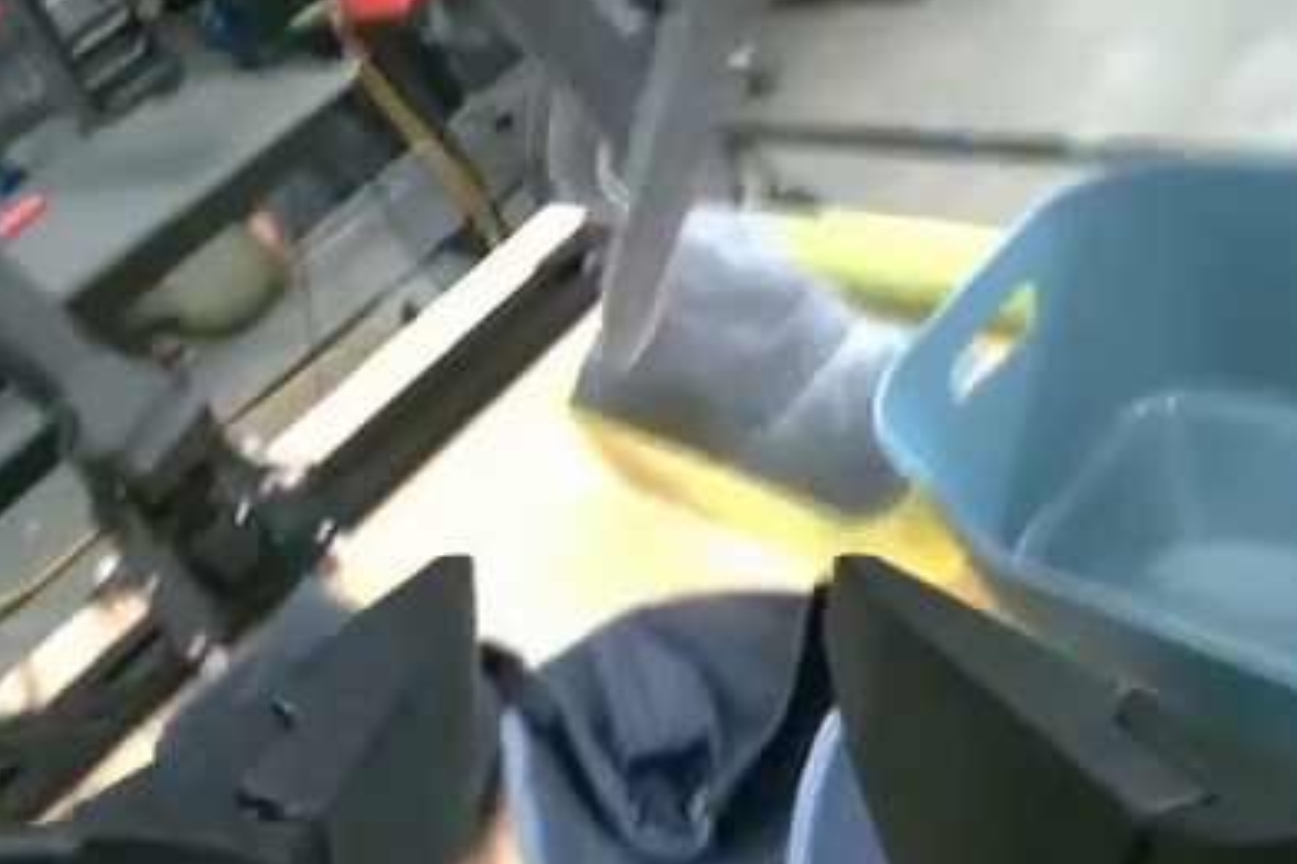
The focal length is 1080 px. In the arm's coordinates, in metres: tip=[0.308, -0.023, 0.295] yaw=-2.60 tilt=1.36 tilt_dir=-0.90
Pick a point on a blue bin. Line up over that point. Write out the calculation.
Blue bin: at (1278, 481)
Spot straight below the gripper: below the image
Offset right in the image ≈ 0.143 m
Offset up in the image ≈ 0.264 m
Image right, in the arm's axes = (cos(yaw), sin(yaw)) = (cos(-2.60), sin(-2.60)) = (-0.857, -0.516)
Image up, in the arm's axes = (-sin(yaw), cos(yaw)) = (0.516, -0.857)
Move = offset right * image right + offset up * image up = 0.143 * (-0.857, -0.516) + 0.264 * (0.516, -0.857) = (0.014, -0.300) m
Target = tip + move = (0.308, -0.023) + (0.014, -0.300) = (0.322, -0.323) m
Length of the move = sqrt(0.014^2 + (-0.300)^2) = 0.300 m
Lined up before moving (within 0.02 m)? 0.300 >= 0.02, so no
